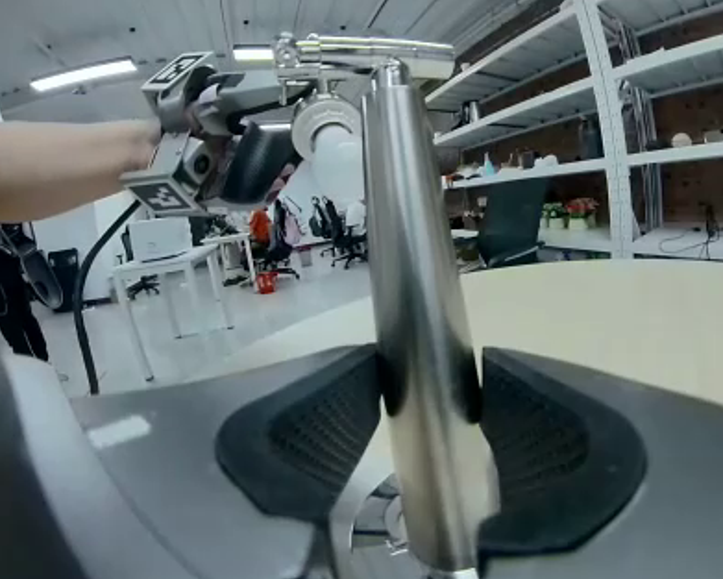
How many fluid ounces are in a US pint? There are 16 US fluid ounces in a US pint.
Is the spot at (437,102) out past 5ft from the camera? yes
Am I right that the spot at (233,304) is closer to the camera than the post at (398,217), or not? no
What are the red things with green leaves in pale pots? They are potted flowers.
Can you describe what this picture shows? A gripper's dark jaws are around a shiny metal column in a workspace with a pale table, white shelves and office chairs, while an arm with a second gripper reaches in from the left.
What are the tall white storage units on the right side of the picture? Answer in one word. Shelves
